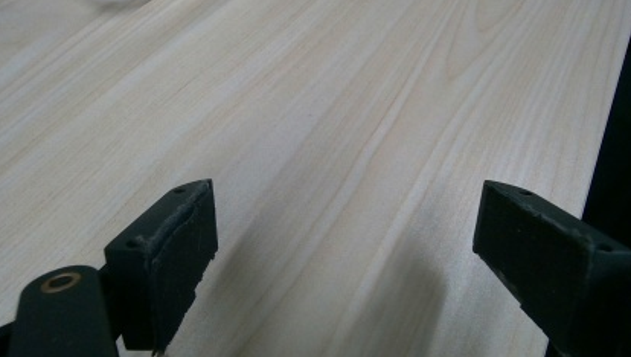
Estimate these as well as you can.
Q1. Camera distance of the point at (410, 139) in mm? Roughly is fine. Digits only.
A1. 137

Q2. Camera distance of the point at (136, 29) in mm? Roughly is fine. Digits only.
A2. 156

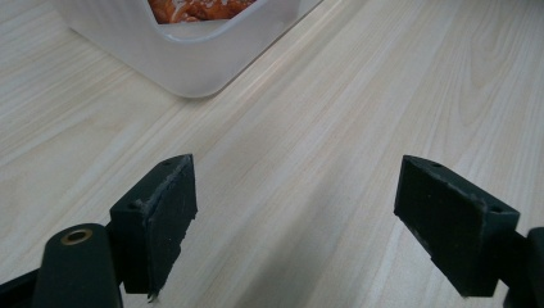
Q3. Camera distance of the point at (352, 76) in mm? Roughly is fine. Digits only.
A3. 199

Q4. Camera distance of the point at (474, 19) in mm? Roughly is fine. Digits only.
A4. 251

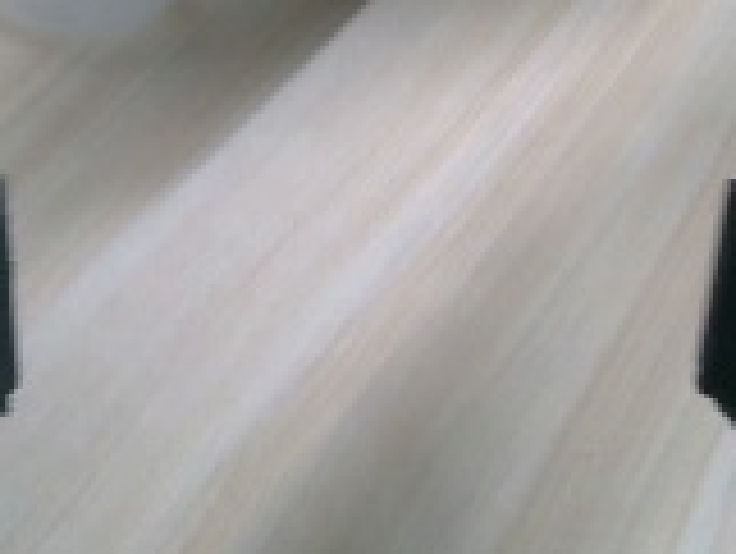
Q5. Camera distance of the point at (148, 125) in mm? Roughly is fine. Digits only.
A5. 189

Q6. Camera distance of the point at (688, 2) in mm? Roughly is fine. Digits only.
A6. 222

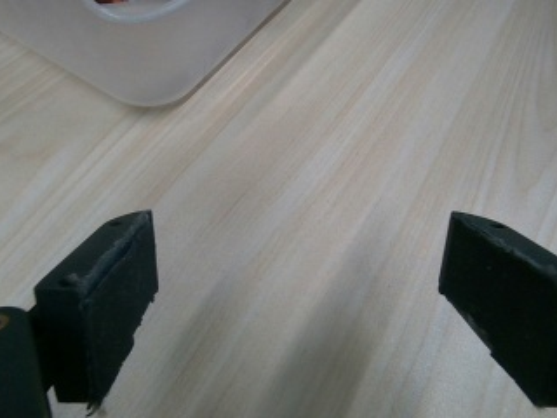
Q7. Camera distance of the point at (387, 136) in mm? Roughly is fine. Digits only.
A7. 167

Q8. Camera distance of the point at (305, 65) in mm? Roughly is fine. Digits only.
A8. 183

